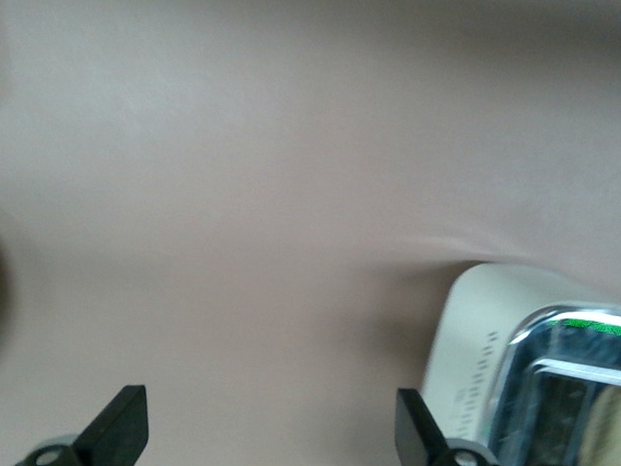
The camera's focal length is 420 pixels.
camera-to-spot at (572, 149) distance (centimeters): 48
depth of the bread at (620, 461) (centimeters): 34
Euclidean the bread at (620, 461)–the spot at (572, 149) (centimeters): 31
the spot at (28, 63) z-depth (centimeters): 47
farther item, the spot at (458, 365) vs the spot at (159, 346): spot at (159, 346)
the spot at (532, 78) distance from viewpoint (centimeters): 47
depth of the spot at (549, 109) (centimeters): 47
